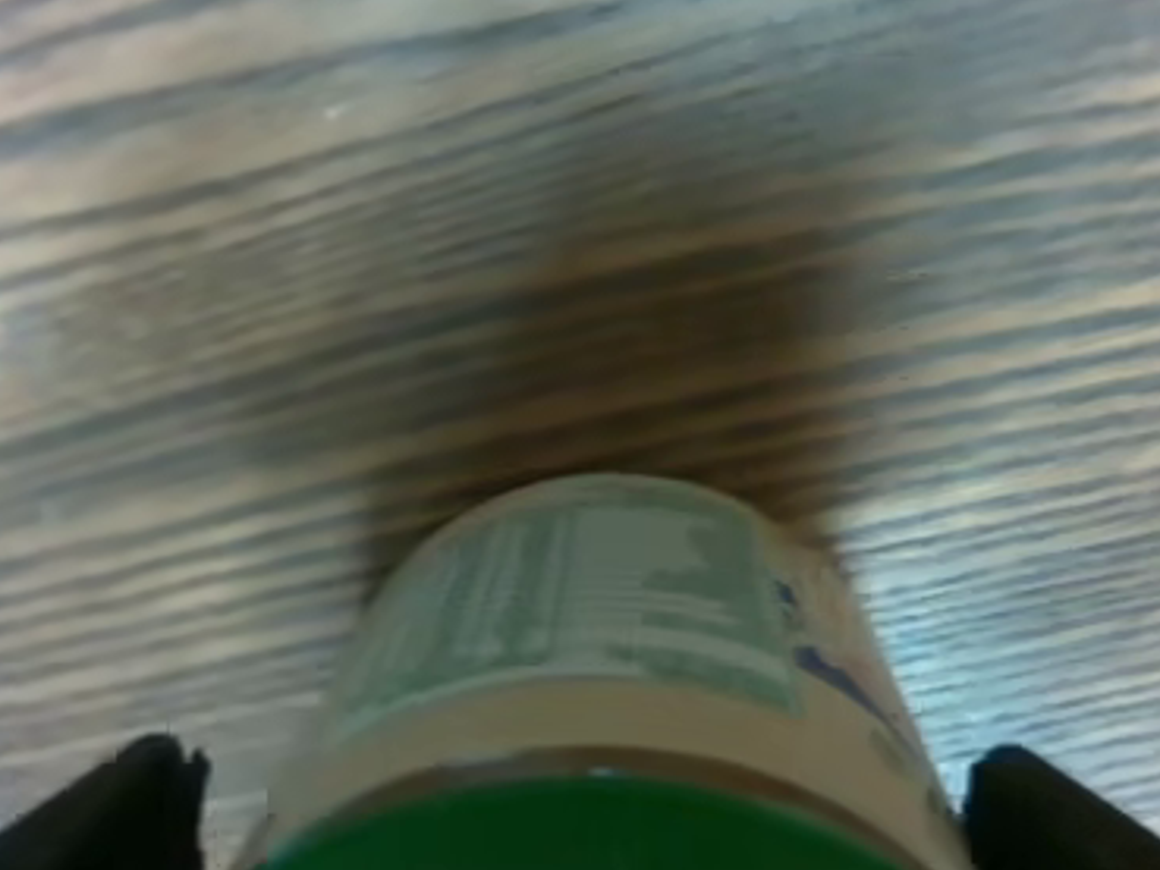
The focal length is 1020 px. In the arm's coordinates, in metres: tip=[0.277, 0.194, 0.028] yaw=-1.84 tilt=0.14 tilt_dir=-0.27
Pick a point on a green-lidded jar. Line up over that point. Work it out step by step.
Green-lidded jar: at (608, 796)
Going straight down, the gripper lands at: (611, 611)
Offset right in the picture ≈ 0.001 m
Offset up in the picture ≈ 0.020 m (as if seen from straight overhead; perspective puts the point's pixel below the landing spot)
Picture right, in the arm's axes = (cos(yaw), sin(yaw)) = (cos(-1.84), sin(-1.84)) = (-0.266, -0.964)
Picture up, in the arm's axes = (-sin(yaw), cos(yaw)) = (0.964, -0.266)
Move = offset right × picture right + offset up × picture up = 0.001 × (-0.266, -0.964) + 0.020 × (0.964, -0.266) = (0.019, -0.006) m
Goal = tip + move = (0.277, 0.194) + (0.019, -0.006) = (0.296, 0.188) m
Length of the move = √(0.019² + (-0.006)²) = 0.01992 m
Already lined up (within 0.02 m)? 0.01992 < 0.02, so yes
